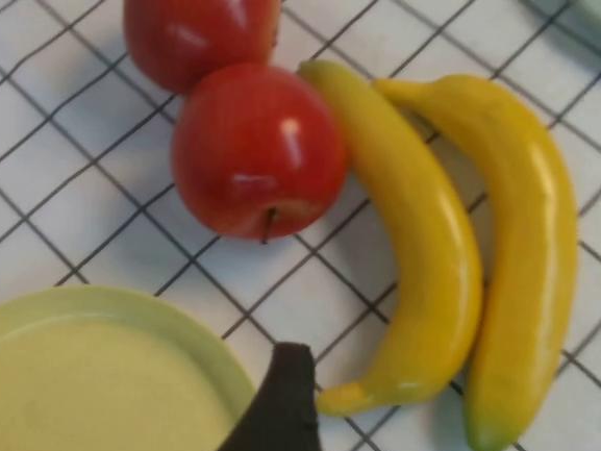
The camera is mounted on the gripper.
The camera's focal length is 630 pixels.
how wide would u say the apple at pixel (259,150) is
1: 75 millimetres
2: 214 millimetres
3: 44 millimetres
4: 126 millimetres

1

